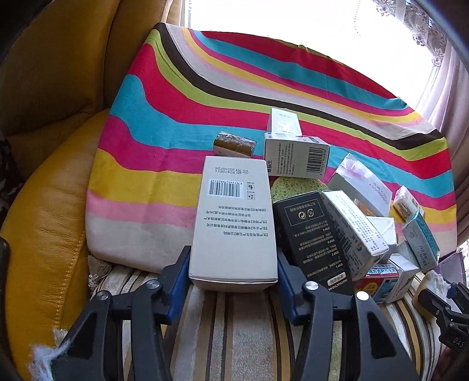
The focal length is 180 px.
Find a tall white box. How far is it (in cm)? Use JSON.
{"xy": [233, 253], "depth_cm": 9.7}
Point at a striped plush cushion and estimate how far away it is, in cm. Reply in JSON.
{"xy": [225, 336], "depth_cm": 9.3}
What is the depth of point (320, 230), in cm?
10.9
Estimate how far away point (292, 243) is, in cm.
10.6
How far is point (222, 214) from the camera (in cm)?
11.0
